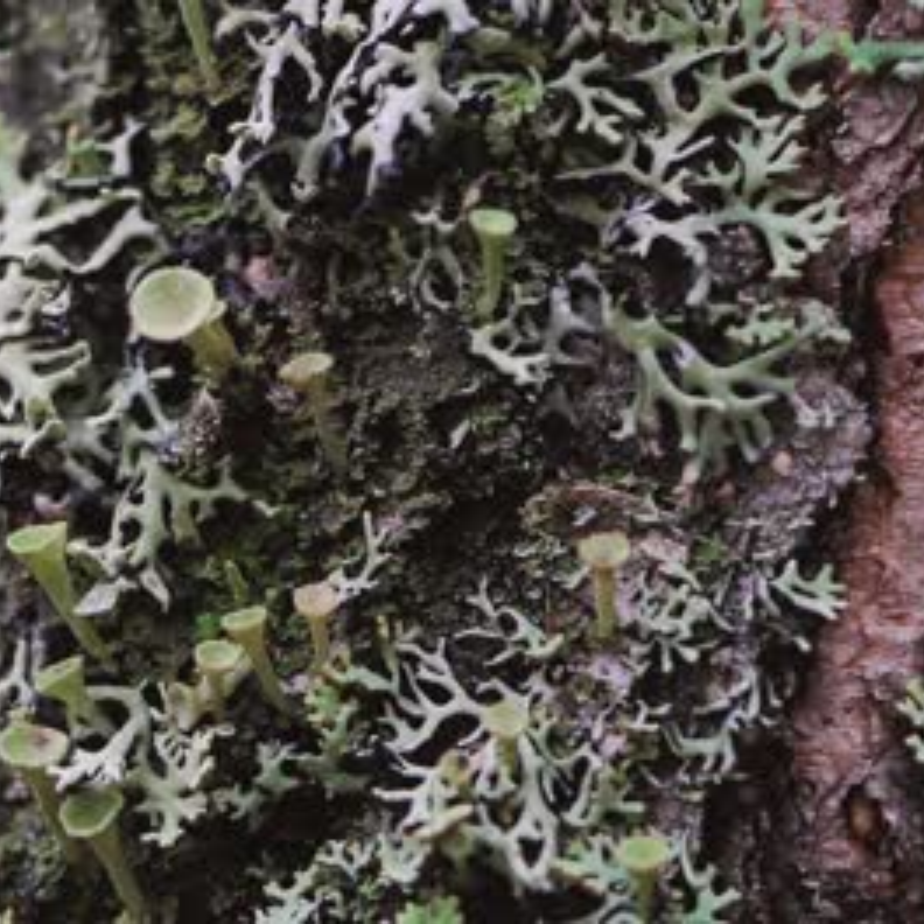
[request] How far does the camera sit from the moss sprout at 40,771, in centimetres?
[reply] 20.8
